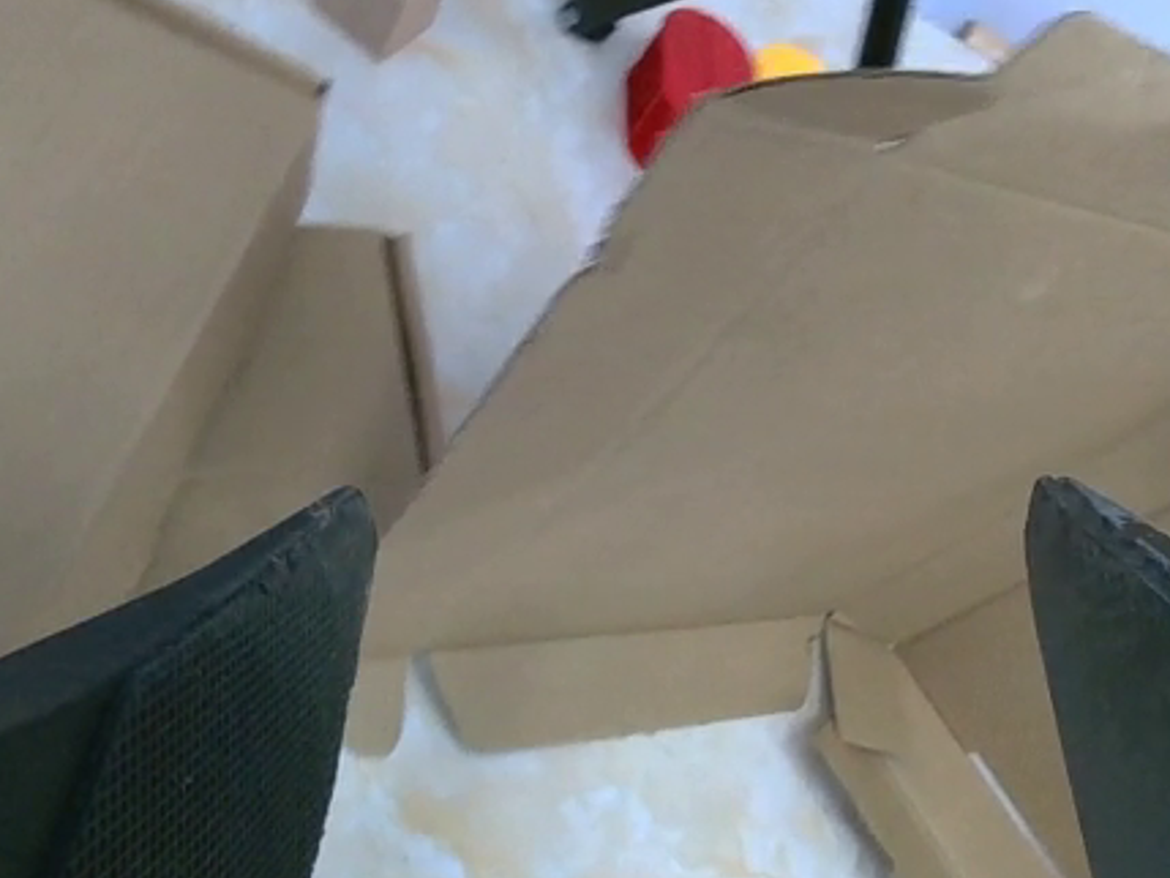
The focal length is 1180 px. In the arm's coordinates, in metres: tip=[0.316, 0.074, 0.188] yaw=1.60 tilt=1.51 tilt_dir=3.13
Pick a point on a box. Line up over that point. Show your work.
Box: pixel (906, 252)
Where the gripper would land: (480, 711)
Offset right in the image ≈ 0.027 m
Offset up in the image ≈ 0.045 m
Image right, in the arm's axes = (cos(yaw), sin(yaw)) = (cos(1.60), sin(1.60)) = (-0.029, 1.000)
Image up, in the arm's axes = (-sin(yaw), cos(yaw)) = (-1.000, -0.029)
Move = offset right × image right + offset up × image up = 0.027 × (-0.029, 1.000) + 0.045 × (-1.000, -0.029) = (-0.046, 0.026) m
New position = tip + move = (0.316, 0.074) + (-0.046, 0.026) = (0.270, 0.100) m
Distance to move = √((-0.046)² + 0.026²) = 0.053 m
Lined up to begin with (within 0.02 m)? 0.053 ≥ 0.02, so no
